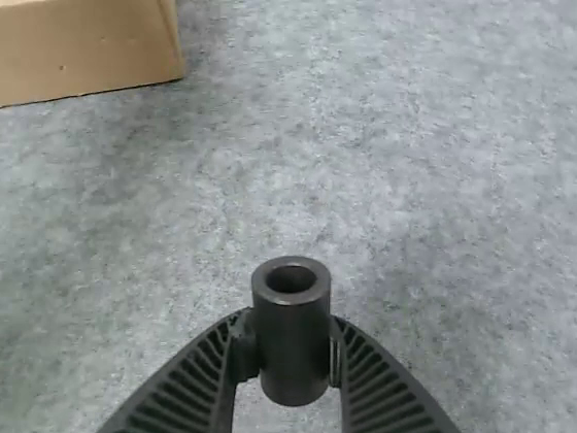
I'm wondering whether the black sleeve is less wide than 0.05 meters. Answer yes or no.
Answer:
yes
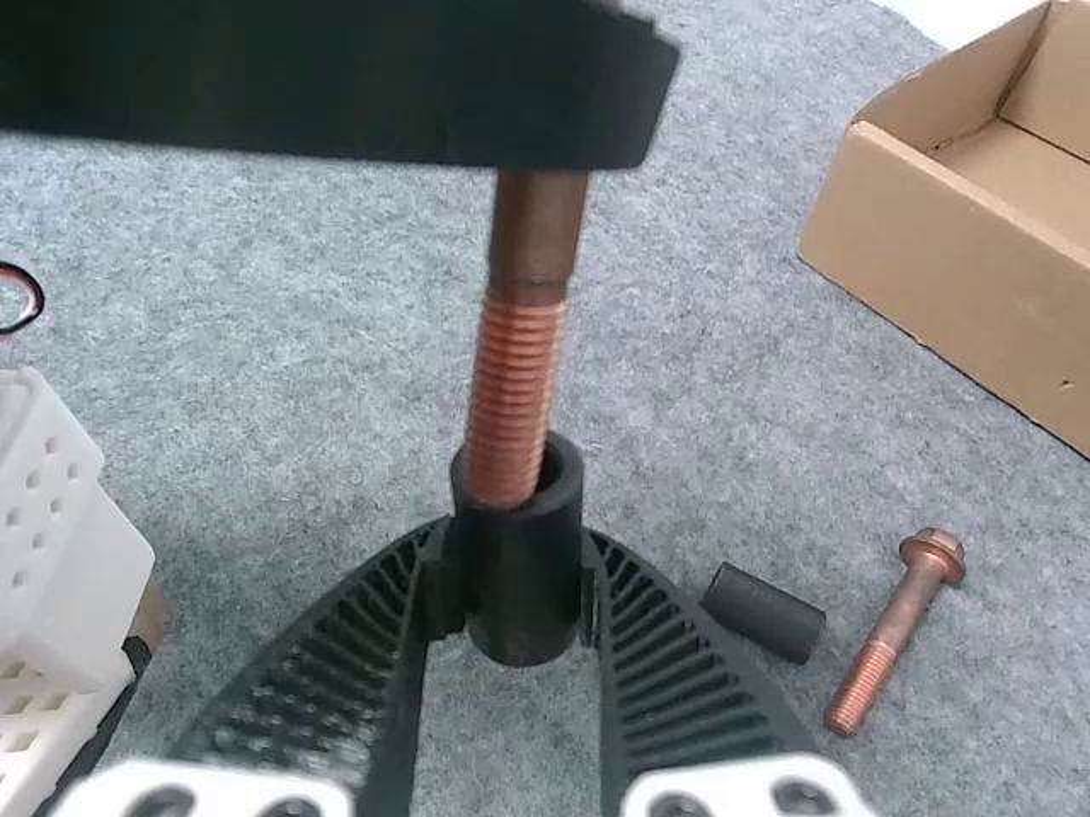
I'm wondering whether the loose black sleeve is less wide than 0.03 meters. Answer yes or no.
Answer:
yes
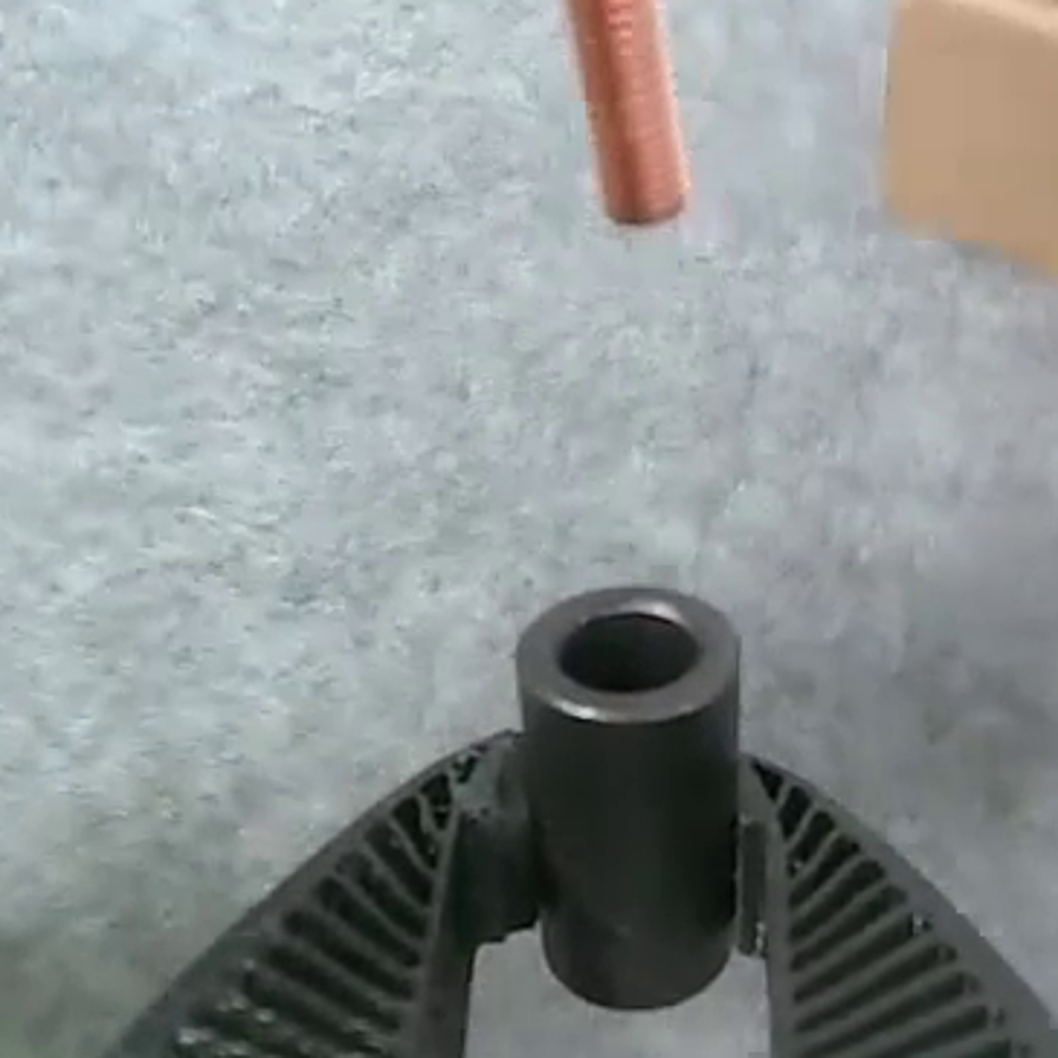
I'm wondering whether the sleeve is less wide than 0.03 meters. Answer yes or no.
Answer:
yes
